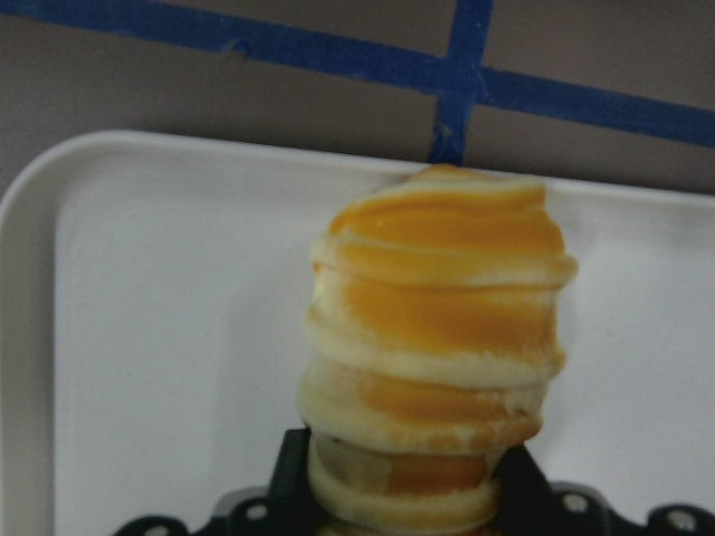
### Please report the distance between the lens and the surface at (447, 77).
14.2 centimetres

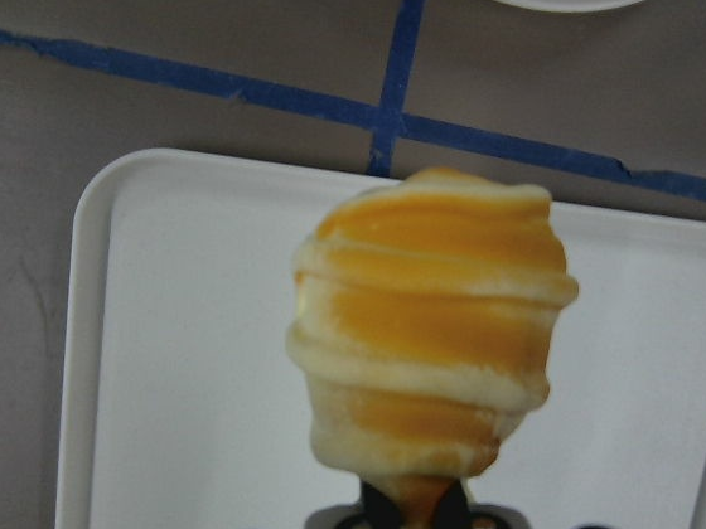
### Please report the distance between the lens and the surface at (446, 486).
13.2 centimetres

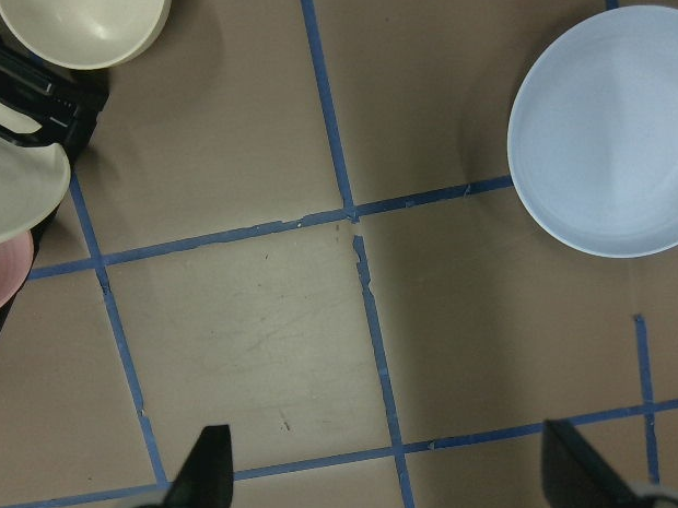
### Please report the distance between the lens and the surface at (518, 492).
50.5 centimetres

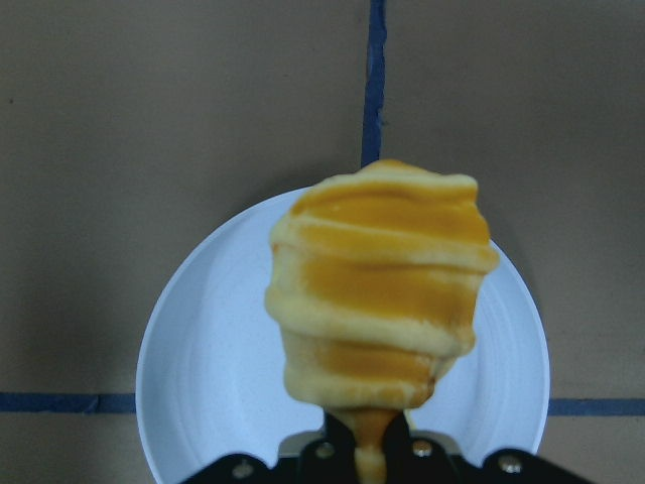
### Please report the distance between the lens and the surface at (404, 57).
24.8 centimetres

